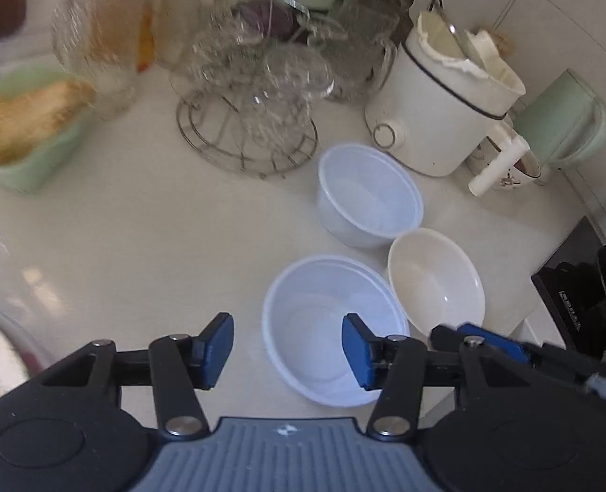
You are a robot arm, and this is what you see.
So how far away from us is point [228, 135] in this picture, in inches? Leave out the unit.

14.9

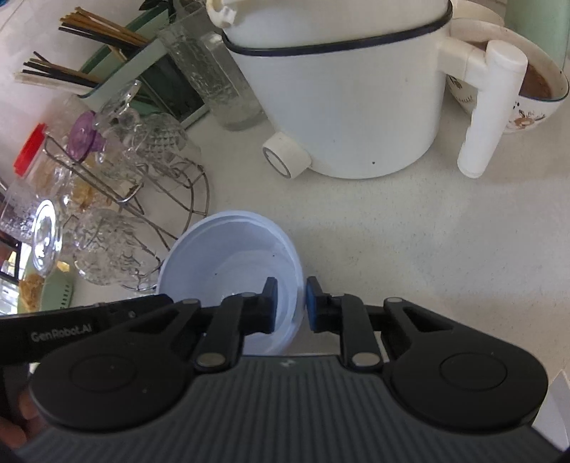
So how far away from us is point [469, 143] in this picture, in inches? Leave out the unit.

5.9

